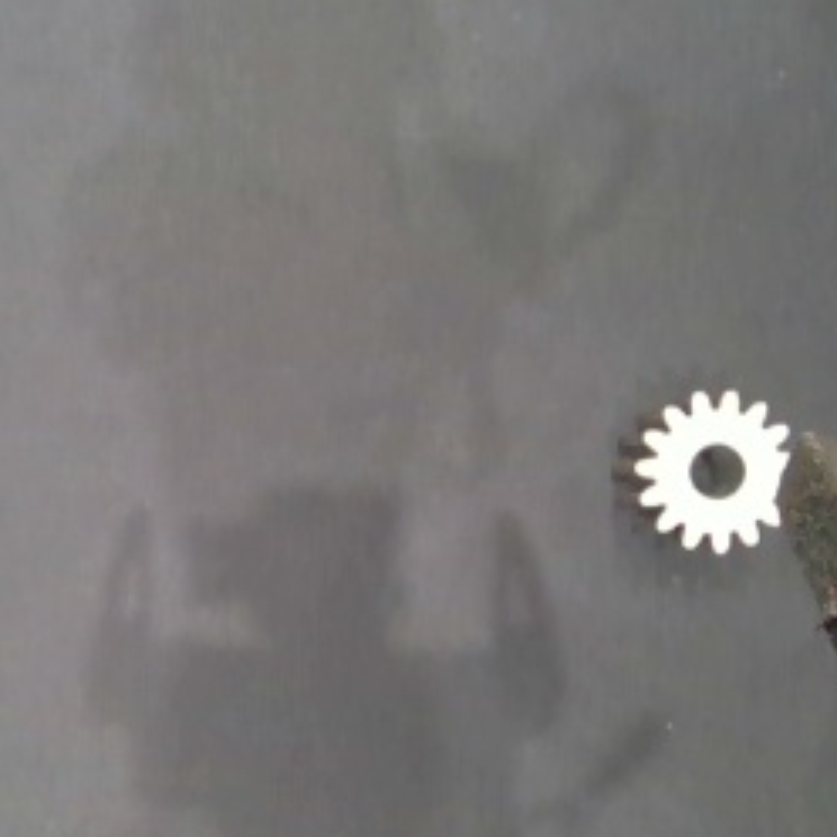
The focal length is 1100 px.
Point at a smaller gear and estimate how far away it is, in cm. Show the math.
Location: (713, 470)
Opposite edges: (699, 543), (723, 393)
Apparent span = √((723 − 699)² + (543 − 393)²) = 152 px
Actual span ≈ 4.0 cm
Depth = focal length × actual span ÷ apparent span = 1100 × 4.0 ÷ 152 = 28.9 cm
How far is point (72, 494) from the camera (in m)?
0.323
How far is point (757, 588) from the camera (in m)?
0.314
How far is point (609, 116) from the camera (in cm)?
31.4
